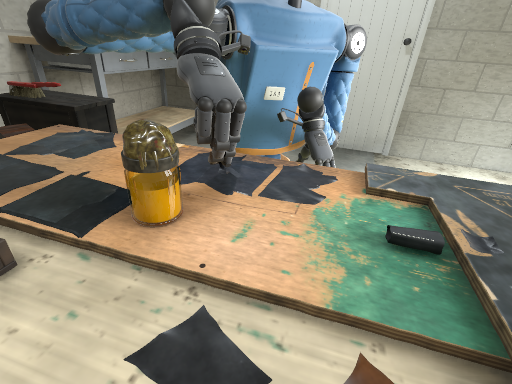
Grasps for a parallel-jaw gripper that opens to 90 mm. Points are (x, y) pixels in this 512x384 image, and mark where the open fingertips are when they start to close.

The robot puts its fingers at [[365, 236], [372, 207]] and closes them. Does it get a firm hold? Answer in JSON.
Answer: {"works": false, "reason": "misses"}

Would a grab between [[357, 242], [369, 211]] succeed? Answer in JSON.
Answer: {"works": false, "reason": "misses"}

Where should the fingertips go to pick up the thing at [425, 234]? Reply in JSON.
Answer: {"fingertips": [[413, 263], [415, 226]]}

